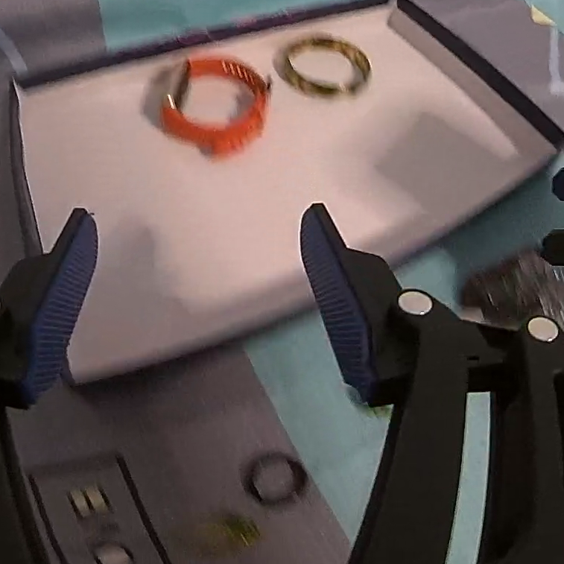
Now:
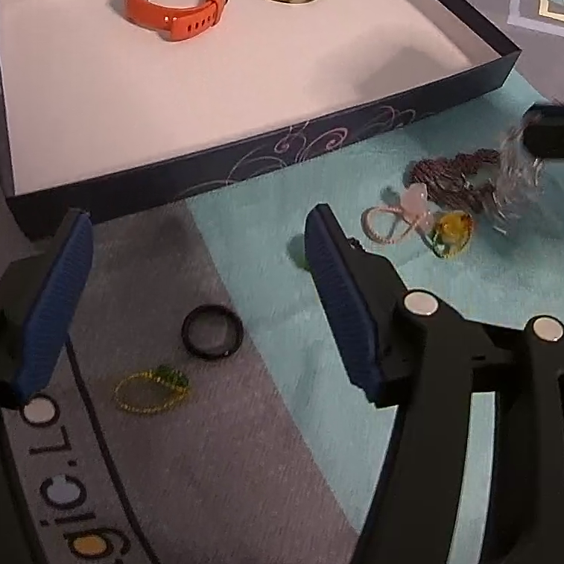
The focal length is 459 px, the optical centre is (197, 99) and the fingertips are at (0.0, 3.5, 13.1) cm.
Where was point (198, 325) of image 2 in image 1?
[261, 470]
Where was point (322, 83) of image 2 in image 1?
[377, 192]
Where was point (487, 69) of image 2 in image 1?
[539, 164]
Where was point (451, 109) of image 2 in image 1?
[501, 208]
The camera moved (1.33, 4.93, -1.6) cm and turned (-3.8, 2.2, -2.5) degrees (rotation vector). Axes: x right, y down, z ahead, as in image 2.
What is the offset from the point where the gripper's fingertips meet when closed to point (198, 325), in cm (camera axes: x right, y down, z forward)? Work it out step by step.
Same point in image 1: (261, 470)
Lens distortion: too large to triangulate
Depth ≈ 15.4 cm
Right of the camera ≈ 0.1 cm
Down from the camera ≈ 8.3 cm
From the fingertips = (right, down, depth) - fingertips = (0.1, 8.3, 15.4) - (0.0, 3.5, 13.1) = (0.1, 4.8, 2.3) cm
Would closing now pinch that exact spot? no
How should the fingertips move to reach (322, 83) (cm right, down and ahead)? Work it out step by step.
Same point in image 1: (377, 192)
Lens distortion: too large to triangulate
Depth ≈ 25.0 cm
Right of the camera ≈ 7.0 cm
Down from the camera ≈ -0.9 cm
From the fingertips = (right, down, depth) - fingertips = (7.0, -0.9, 25.0) - (0.0, 3.5, 13.1) = (7.0, -4.4, 11.9) cm
Would closing now pinch that exact spot? no
